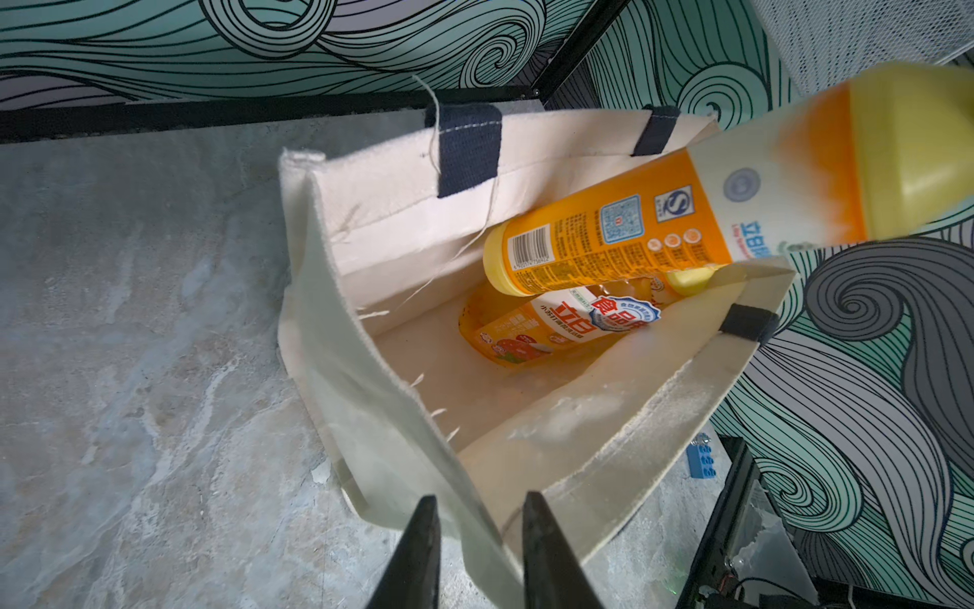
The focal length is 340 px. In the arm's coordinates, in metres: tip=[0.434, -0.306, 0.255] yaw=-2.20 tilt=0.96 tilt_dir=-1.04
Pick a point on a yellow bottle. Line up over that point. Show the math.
Yellow bottle: at (850, 166)
Where the gripper would land: (340, 473)
Error right in the picture ≈ 0.097 m
Error up in the picture ≈ 0.095 m
Picture right, in the arm's axes = (cos(yaw), sin(yaw)) = (cos(-2.20), sin(-2.20)) = (-0.589, -0.808)
Picture up, in the arm's axes = (-sin(yaw), cos(yaw)) = (0.808, -0.589)
Move = error right * picture right + error up * picture up = 0.097 * (-0.589, -0.808) + 0.095 * (0.808, -0.589) = (0.020, -0.134) m
Target = tip + move = (0.434, -0.306) + (0.020, -0.134) = (0.454, -0.440) m
Distance to move = sqrt(0.020^2 + (-0.134)^2) = 0.135 m
Lined up to begin with (within 0.02 m)? 0.135 >= 0.02, so no
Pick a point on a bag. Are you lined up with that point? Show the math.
Bag: at (606, 426)
Where the gripper would land: (340, 473)
Error right in the picture ≈ 0.102 m
Error up in the picture ≈ 0.027 m
Picture right, in the arm's axes = (cos(yaw), sin(yaw)) = (cos(-2.20), sin(-2.20)) = (-0.589, -0.808)
Picture up, in the arm's axes = (-sin(yaw), cos(yaw)) = (0.808, -0.589)
Move = error right * picture right + error up * picture up = 0.102 * (-0.589, -0.808) + 0.027 * (0.808, -0.589) = (-0.038, -0.098) m
Target = tip + move = (0.434, -0.306) + (-0.038, -0.098) = (0.396, -0.404) m
Distance to move = sqrt((-0.038)^2 + (-0.098)^2) = 0.105 m
Lined up (within 0.02 m)? 0.105 >= 0.02, so no
